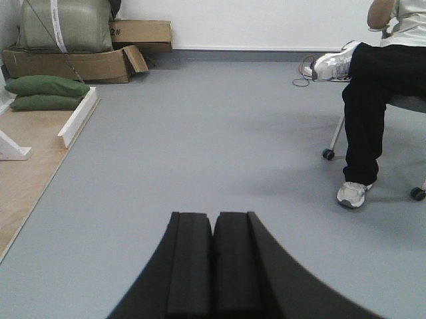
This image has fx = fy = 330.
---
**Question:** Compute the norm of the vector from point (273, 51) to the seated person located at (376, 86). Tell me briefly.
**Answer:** approx 6.1 ft

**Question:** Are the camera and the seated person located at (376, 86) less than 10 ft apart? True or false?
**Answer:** True.

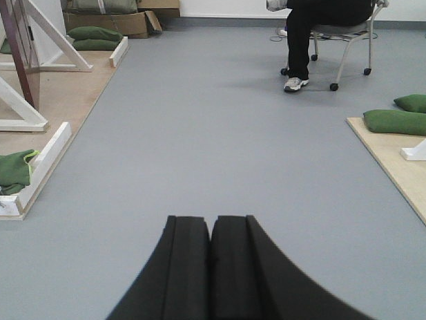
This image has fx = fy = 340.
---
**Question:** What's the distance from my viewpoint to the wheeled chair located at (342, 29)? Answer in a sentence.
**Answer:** The depth is 7.9 ft.

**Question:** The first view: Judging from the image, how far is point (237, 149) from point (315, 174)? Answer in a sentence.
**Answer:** That's roughly 1.4 ft.

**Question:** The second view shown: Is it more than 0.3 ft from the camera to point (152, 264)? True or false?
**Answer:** True.

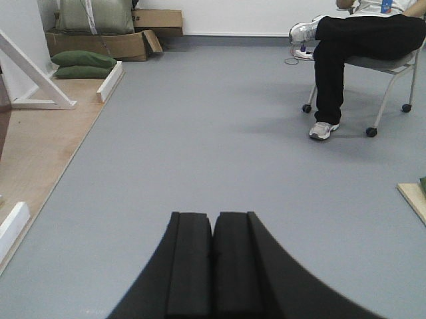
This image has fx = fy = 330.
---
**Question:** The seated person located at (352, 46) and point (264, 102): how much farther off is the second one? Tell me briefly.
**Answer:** Close to 2.0 ft.

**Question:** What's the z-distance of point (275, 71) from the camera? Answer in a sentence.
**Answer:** I'd estimate 9.6 ft.

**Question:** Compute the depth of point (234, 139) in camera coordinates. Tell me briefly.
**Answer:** Around 6.4 ft.

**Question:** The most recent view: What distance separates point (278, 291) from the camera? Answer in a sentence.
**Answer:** I'd say 0.3 ft.

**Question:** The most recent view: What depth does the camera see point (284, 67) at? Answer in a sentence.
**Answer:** The depth is 9.9 ft.

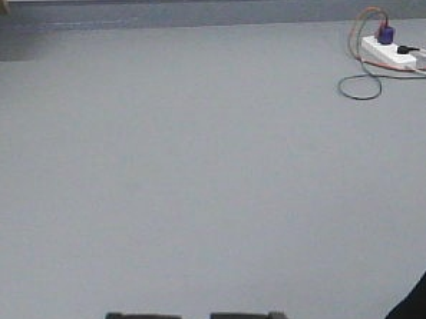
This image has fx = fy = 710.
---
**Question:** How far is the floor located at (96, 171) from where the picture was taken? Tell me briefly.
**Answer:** Approximately 5.8 ft.

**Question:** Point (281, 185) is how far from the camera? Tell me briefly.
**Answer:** About 5.7 ft.

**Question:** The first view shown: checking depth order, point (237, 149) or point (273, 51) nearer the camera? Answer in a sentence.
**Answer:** It looks like point (237, 149) is nearer.

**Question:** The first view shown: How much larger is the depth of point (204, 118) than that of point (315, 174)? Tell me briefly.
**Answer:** By about 1.6 ft.

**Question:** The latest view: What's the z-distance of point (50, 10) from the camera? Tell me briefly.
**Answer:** About 8.0 ft from the camera.

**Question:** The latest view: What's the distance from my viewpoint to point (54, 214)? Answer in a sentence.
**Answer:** Its depth is about 5.3 ft.

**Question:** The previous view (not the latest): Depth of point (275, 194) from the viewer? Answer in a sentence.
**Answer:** The depth is 5.0 ft.

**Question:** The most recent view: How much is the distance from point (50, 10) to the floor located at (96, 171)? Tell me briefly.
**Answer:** Around 2.9 ft, point to point.

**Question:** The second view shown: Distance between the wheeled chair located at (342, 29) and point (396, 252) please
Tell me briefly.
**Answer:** Close to 5.5 ft.

